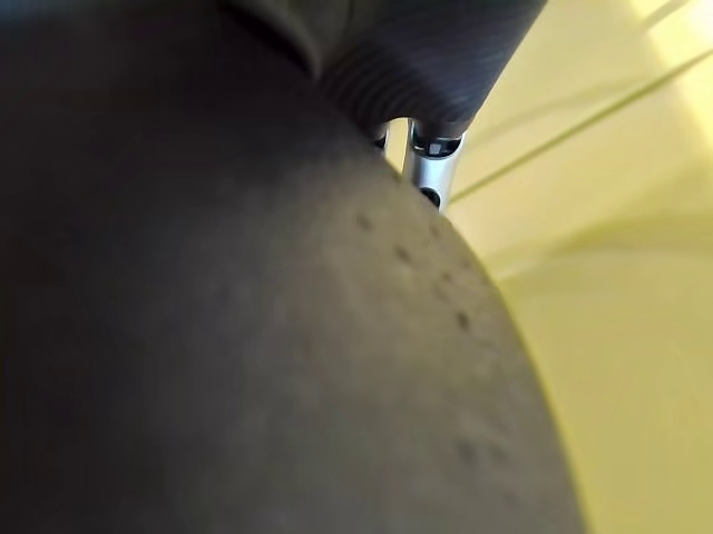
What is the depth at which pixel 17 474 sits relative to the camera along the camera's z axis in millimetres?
34

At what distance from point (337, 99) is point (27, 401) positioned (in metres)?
0.072

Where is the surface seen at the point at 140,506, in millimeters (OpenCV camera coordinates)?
(-20, 23, 36)

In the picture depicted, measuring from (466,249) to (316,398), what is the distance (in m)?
0.047

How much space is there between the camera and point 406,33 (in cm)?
6.6

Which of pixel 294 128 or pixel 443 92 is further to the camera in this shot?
pixel 443 92

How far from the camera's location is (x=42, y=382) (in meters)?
0.036

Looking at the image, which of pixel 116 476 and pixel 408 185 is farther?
pixel 408 185

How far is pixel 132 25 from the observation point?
44 mm

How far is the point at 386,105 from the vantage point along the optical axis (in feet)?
0.266

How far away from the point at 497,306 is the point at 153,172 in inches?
2.44

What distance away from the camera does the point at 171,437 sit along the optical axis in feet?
0.128

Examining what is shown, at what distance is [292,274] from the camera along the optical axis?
0.046m

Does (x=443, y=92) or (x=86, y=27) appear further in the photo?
(x=443, y=92)

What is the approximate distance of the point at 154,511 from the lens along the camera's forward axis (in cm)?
3.6

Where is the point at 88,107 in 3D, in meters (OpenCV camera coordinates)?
(-0.029, -0.020, 0.041)

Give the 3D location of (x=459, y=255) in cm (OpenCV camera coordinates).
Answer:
(2.3, -0.6, 6.8)

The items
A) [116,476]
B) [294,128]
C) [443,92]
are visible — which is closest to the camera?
[116,476]

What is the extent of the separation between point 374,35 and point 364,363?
60 millimetres

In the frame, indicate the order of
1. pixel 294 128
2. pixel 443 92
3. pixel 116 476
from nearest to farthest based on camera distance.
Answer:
1. pixel 116 476
2. pixel 294 128
3. pixel 443 92

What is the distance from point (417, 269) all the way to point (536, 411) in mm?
31

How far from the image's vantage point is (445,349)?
0.056 metres
